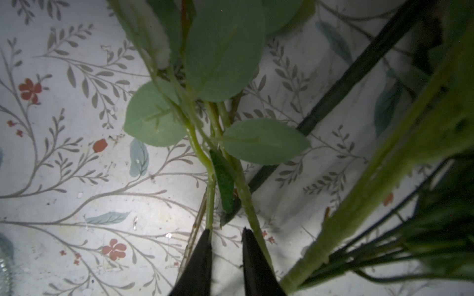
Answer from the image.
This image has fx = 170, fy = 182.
- Where is the yellow-green flower stem near x=358, y=206 vertically in the frame compared to the big green leaf near x=262, y=141, up or down?
A) up
B) down
- B)
- What's the horizontal direction, as seen in this image, that the yellow-green flower stem near x=358, y=206 should be moved to line up with the gripper?
A) left
B) right
- A)
- quick one: does the big green leaf near x=262, y=141 move right or left to get to the yellow-green flower stem near x=358, y=206?
A) left
B) right
- B)
